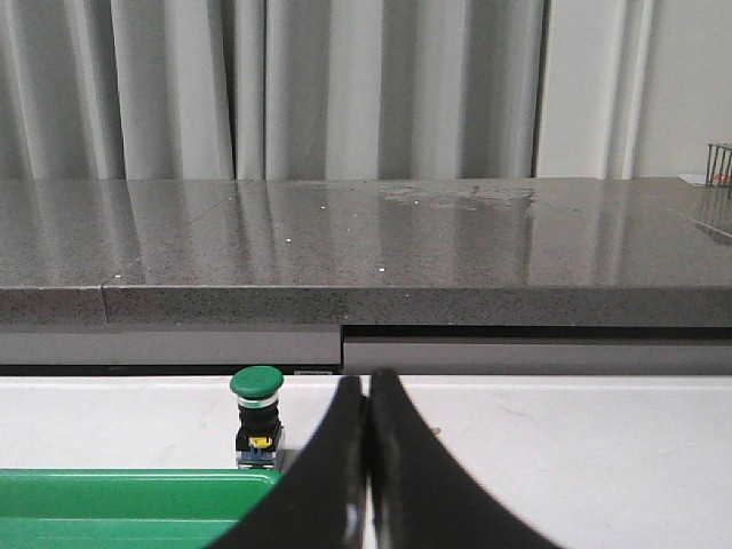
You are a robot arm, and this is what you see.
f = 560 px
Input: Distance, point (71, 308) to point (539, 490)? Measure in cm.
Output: About 44.4 cm
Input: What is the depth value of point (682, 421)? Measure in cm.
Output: About 49.0 cm
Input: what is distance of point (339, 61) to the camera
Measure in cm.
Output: About 103.7 cm
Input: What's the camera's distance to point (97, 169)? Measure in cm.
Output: About 113.7 cm
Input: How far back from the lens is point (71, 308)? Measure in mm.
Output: About 544 mm
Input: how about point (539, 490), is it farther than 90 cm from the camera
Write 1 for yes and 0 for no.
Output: 0
